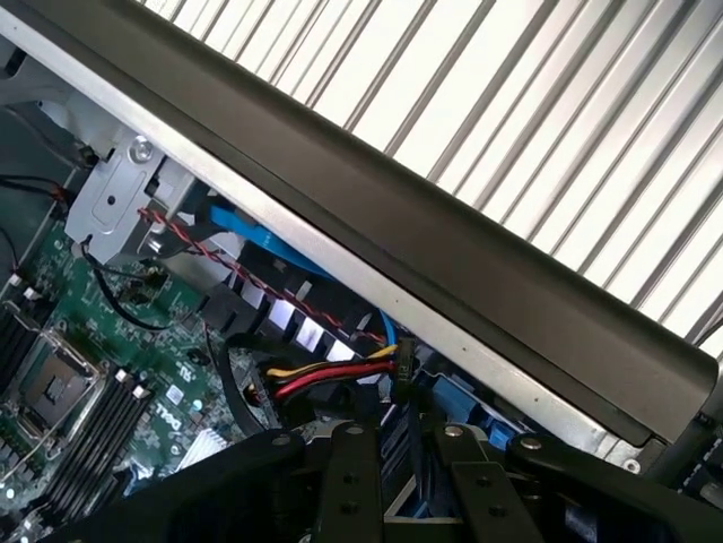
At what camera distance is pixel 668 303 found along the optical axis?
0.294 meters

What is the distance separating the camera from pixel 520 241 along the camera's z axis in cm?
15.5

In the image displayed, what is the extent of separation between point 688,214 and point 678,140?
0.167 feet

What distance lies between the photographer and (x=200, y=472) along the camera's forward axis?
0.284 ft

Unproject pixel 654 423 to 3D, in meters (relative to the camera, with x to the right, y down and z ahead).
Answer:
(0.090, 0.045, 0.134)

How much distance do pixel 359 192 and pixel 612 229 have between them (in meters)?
0.224

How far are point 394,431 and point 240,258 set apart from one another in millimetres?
132

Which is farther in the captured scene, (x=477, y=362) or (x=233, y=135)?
(x=233, y=135)

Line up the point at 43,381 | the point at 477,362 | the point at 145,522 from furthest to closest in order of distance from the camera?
the point at 43,381 → the point at 477,362 → the point at 145,522

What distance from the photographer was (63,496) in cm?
37.0

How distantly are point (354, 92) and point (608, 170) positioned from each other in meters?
0.197

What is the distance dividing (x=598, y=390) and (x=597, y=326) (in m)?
0.020

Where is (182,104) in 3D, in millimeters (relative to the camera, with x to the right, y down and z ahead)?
(-75, -72, 185)

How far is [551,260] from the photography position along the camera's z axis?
0.152 meters

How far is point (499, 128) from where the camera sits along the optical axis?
0.326m

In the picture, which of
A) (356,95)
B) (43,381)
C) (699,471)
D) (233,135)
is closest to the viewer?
(233,135)

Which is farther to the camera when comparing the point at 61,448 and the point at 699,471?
the point at 61,448

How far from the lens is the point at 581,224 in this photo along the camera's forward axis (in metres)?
0.309

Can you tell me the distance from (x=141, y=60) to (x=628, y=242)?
0.307 metres

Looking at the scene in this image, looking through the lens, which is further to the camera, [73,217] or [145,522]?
[73,217]

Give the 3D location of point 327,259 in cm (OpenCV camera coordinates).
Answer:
(-1.3, -0.6, 16.6)

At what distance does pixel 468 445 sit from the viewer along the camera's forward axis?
0.103 m

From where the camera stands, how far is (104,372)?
369 millimetres
